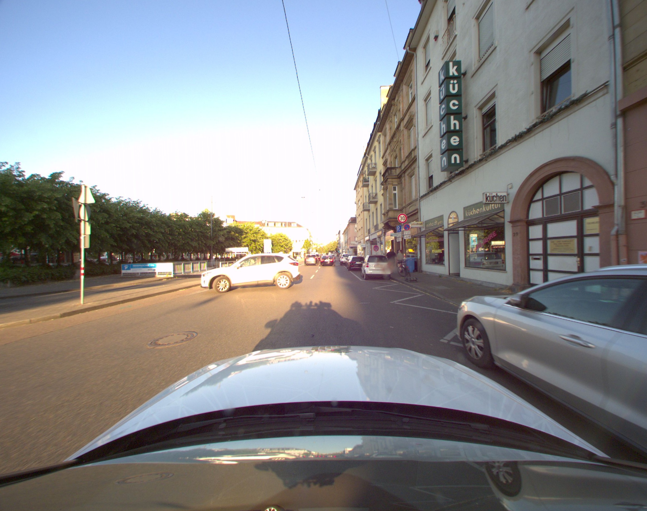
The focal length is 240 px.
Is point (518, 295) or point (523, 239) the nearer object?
point (518, 295)

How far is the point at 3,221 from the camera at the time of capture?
1435 cm

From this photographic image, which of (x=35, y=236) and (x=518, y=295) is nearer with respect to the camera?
(x=518, y=295)

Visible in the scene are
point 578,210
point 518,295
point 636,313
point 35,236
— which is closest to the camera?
point 636,313

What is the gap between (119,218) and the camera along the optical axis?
2267 cm

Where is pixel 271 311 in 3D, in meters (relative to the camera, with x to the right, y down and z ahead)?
(-1.58, 1.59, 6.78)

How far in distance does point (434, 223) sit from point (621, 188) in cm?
967

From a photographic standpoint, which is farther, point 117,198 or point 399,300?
point 117,198

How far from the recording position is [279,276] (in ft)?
36.5

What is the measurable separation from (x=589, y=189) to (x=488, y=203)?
263 cm

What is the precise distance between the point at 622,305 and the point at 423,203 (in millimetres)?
15788

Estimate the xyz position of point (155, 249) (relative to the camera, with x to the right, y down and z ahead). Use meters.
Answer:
(-19.82, -0.47, 27.73)

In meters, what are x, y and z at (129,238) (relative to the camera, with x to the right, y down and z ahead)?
(-19.78, -1.53, 24.17)

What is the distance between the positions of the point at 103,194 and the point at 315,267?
21536mm

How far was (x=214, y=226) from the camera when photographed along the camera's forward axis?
37.9 meters

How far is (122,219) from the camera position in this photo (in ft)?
76.3

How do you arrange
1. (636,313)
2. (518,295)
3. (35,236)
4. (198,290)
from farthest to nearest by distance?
1. (35,236)
2. (198,290)
3. (518,295)
4. (636,313)

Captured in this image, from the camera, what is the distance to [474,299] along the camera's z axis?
3.68m

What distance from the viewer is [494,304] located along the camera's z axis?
121 inches

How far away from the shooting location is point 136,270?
19129mm

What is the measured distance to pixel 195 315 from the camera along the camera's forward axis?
21.2 ft

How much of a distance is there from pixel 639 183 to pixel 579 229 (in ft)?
5.32

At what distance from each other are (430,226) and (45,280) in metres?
24.9
